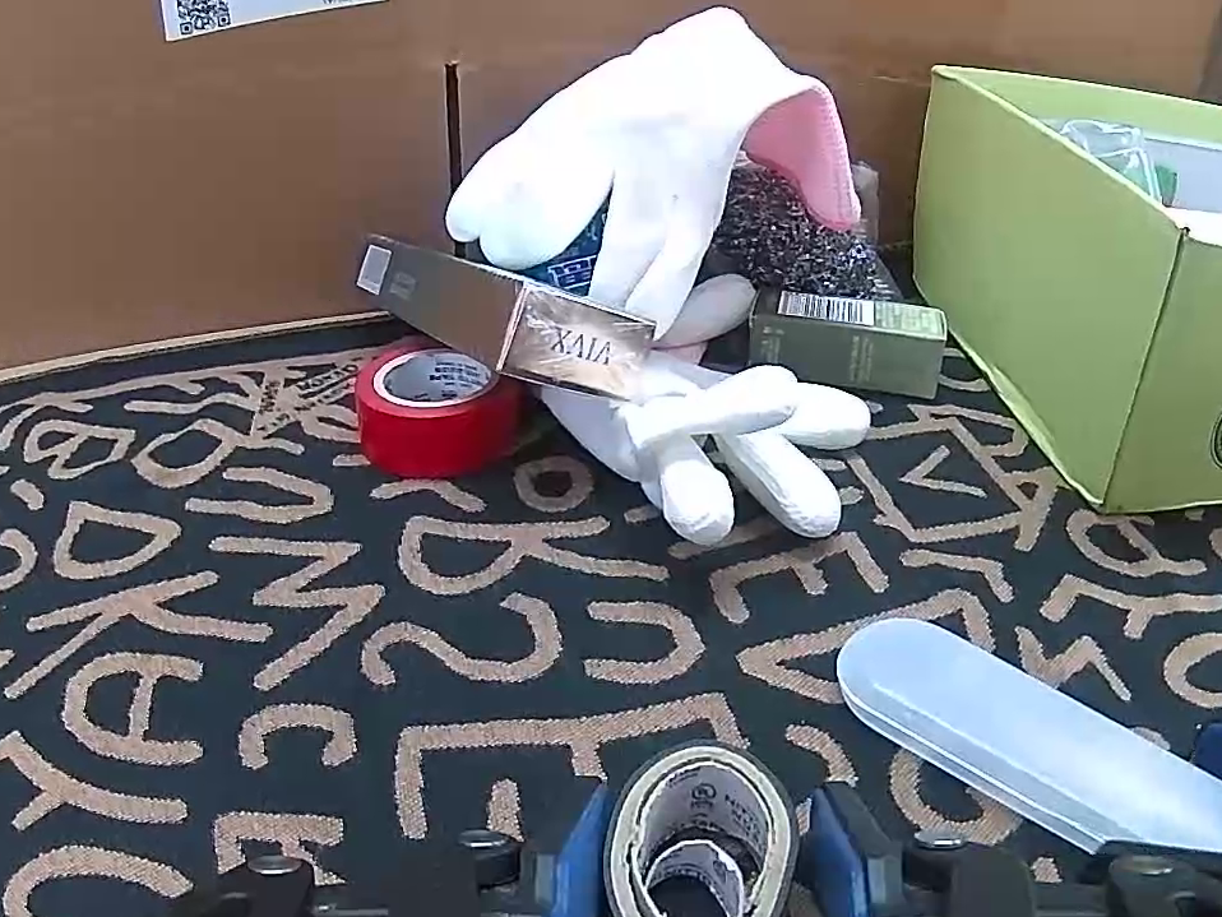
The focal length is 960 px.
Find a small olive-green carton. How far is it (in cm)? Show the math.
Location: (848, 342)
Edges: (749, 332), (942, 352)
Apparent size = √((942 - 749)² + (352 - 332)²) = 194 px
Real size ≈ 6.0 cm
Depth = focal length · real size / apparent size = 960 · 6.0 / 194 = 29.7 cm
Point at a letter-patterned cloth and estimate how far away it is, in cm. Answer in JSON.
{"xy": [217, 629], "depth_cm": 19.2}
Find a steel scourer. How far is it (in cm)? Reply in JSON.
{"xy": [804, 240], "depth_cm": 28.8}
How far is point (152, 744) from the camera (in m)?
0.166
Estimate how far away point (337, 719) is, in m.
0.177
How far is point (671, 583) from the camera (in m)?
0.216
